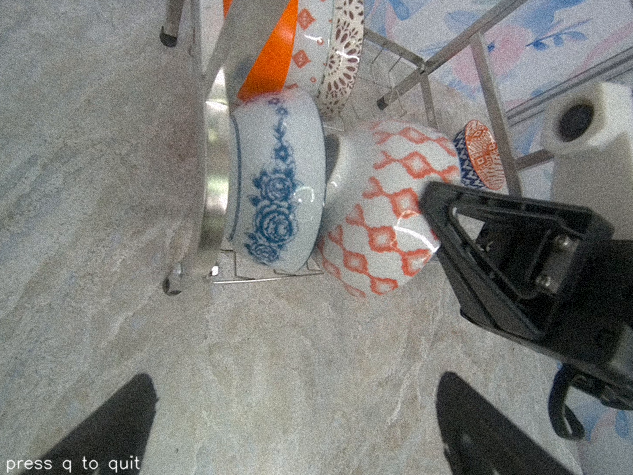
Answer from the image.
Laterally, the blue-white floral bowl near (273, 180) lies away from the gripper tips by 0.010 m left.
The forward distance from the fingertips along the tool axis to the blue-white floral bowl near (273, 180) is 0.084 m.
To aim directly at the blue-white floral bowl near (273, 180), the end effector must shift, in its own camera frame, up.
